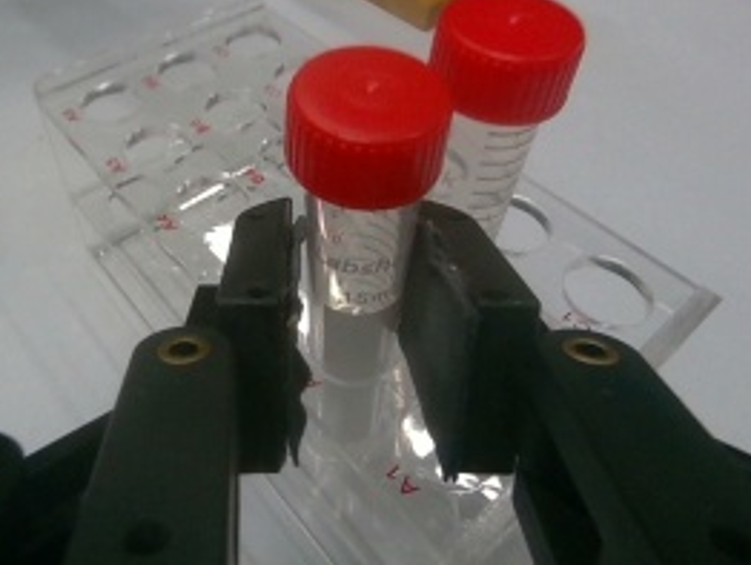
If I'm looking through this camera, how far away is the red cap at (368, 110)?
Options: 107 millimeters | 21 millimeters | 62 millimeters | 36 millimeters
62 millimeters
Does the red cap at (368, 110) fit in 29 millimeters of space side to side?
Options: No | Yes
Yes
